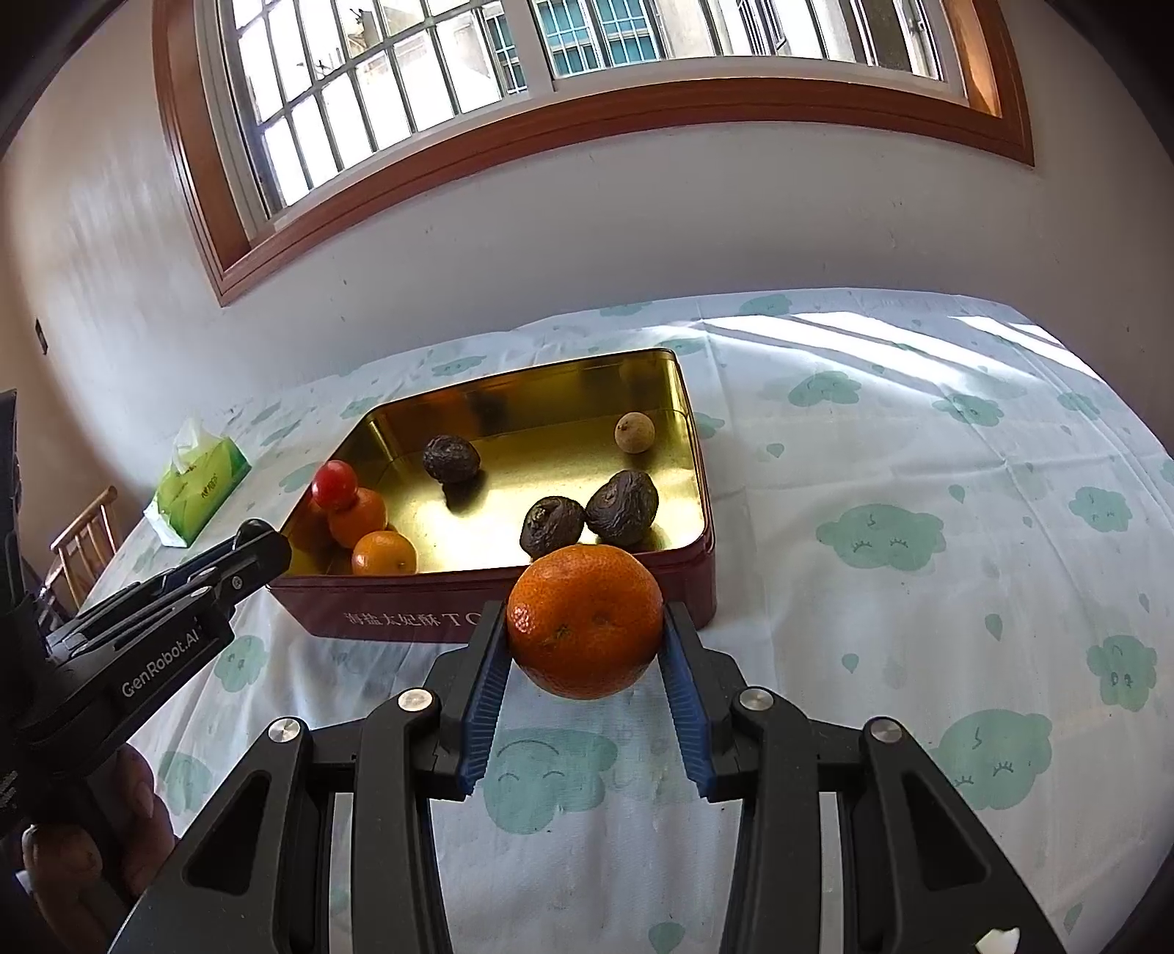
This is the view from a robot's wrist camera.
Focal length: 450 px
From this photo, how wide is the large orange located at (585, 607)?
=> 3.8 centimeters
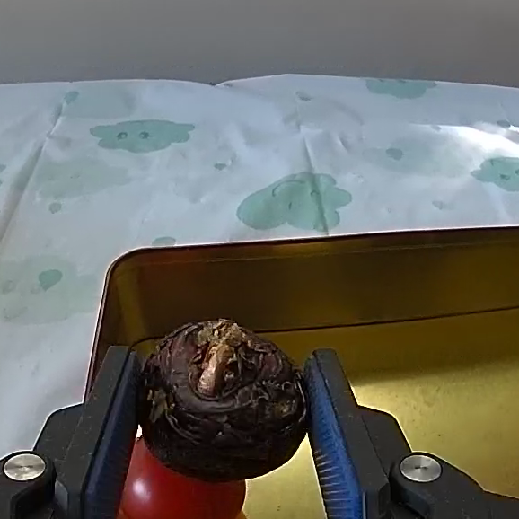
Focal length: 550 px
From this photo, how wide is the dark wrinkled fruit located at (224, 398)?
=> 3.3 centimeters
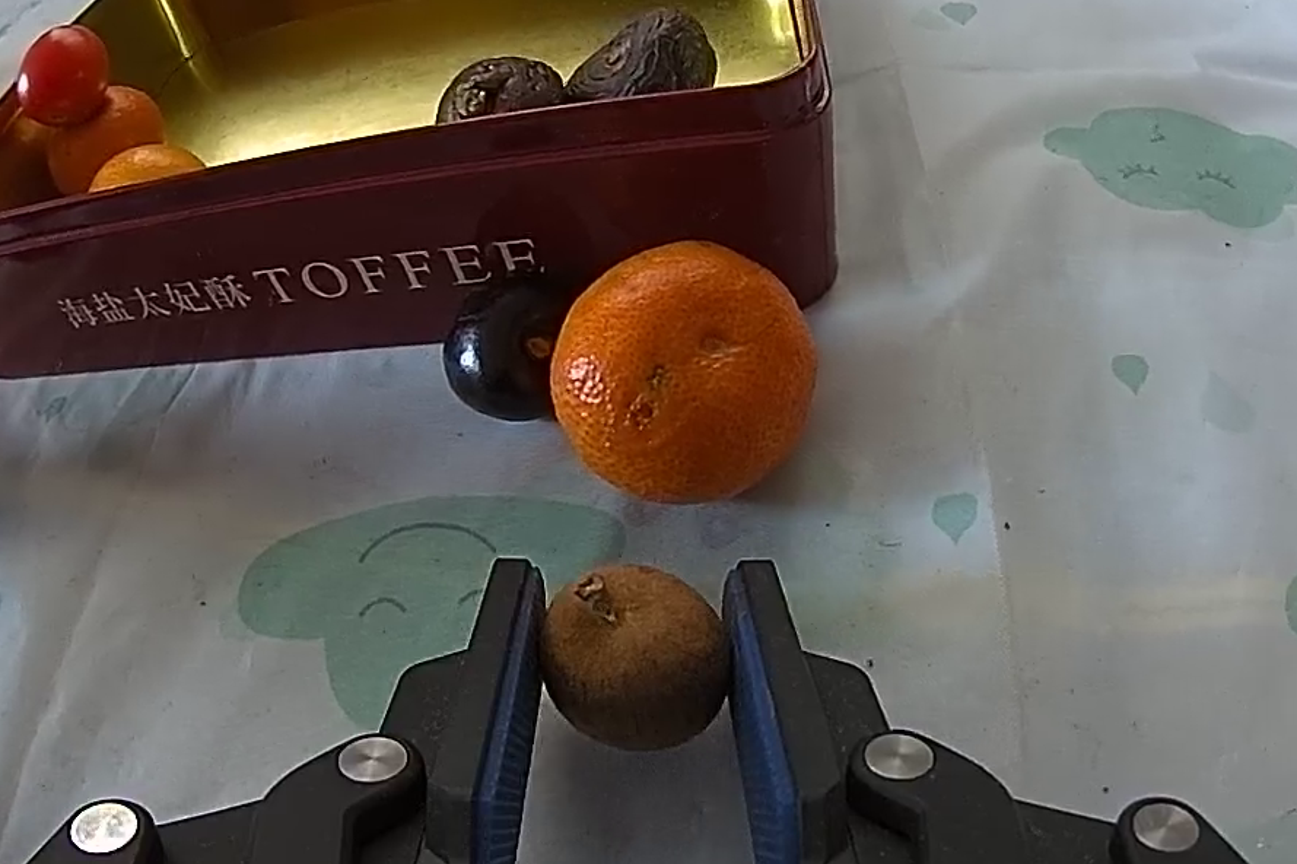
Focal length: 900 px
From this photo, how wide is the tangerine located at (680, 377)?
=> 4.0 centimeters
